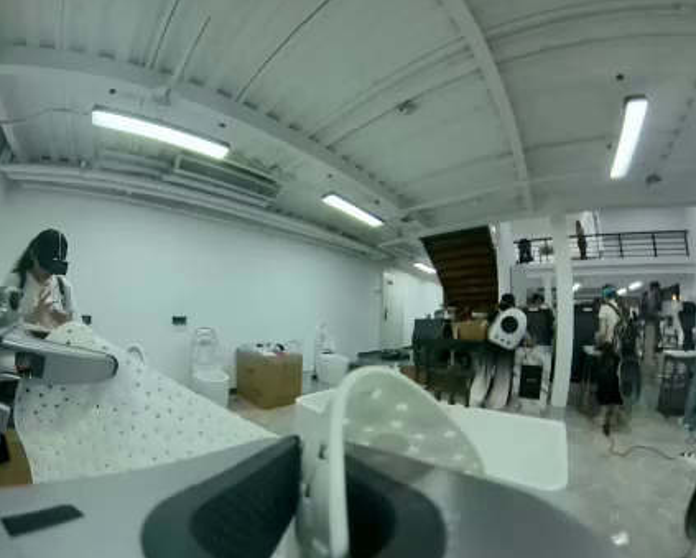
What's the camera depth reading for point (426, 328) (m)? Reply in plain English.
It's 4.42 m away.
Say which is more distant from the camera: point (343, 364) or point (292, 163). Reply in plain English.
That's point (343, 364).
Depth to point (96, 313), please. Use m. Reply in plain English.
1.95 m, roughly.
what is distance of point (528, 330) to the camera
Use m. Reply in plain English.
Roughly 3.38 m from the viewpoint.
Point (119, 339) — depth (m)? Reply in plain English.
Point (119, 339) sits about 2.10 m away.
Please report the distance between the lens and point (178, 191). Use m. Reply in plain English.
I'd say 2.45 m.
